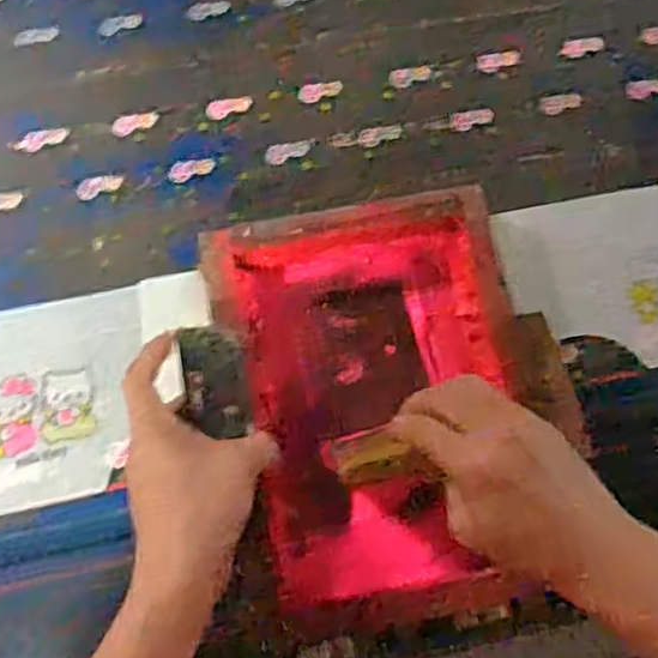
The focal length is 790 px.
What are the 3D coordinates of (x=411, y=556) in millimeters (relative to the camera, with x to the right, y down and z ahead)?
(53, 142, 530)

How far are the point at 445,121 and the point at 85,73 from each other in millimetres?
299

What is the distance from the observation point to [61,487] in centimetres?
53.5

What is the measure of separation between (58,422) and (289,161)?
0.258 metres

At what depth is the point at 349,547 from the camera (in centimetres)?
53.3

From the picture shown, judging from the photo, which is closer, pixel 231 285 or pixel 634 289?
pixel 231 285

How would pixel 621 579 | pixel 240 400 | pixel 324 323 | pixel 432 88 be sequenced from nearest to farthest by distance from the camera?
pixel 621 579 < pixel 240 400 < pixel 324 323 < pixel 432 88

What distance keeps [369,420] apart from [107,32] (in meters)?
0.389

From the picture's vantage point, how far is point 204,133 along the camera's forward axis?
0.616 m

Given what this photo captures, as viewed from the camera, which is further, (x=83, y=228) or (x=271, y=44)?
(x=271, y=44)

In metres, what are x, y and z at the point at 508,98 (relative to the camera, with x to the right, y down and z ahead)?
(0.149, -0.190, 0.636)

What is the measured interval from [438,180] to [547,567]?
28.8 cm

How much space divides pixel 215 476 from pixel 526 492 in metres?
0.173

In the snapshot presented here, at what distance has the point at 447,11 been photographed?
673 millimetres

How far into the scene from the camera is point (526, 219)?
1.975 feet

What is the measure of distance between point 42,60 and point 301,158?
23.5 centimetres

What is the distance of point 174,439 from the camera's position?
18.37 inches

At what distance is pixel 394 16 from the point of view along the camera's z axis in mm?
660

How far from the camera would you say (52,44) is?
0.638 metres

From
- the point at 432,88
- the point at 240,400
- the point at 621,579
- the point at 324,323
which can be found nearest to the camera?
the point at 621,579

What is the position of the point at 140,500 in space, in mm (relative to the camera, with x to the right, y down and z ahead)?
(-104, 92, 454)

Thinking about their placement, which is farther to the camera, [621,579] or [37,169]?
[37,169]

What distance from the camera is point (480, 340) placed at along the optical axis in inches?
21.98
